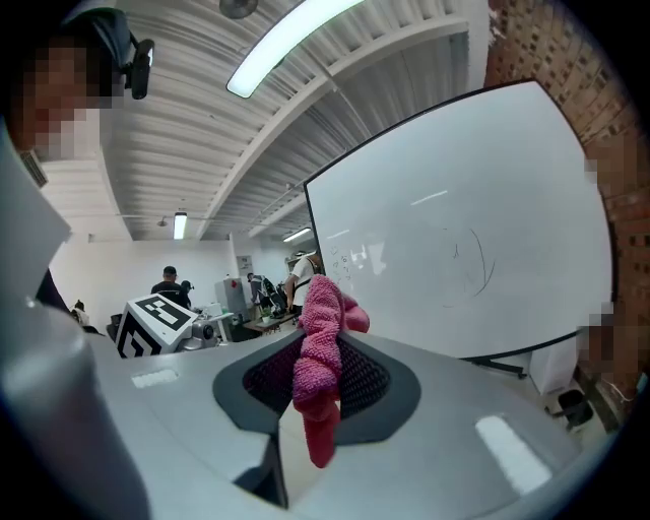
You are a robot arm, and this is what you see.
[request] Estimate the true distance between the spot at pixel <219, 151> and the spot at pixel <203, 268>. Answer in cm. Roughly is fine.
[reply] around 281 centimeters
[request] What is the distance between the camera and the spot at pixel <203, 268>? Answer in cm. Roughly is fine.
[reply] around 315 centimeters
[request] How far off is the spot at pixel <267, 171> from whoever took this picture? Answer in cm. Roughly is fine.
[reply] around 206 centimeters
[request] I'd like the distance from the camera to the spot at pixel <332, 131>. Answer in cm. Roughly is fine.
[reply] around 158 centimeters
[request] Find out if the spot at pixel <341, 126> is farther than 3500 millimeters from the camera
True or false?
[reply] false
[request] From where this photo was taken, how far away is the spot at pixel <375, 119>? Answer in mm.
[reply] around 1446 millimeters
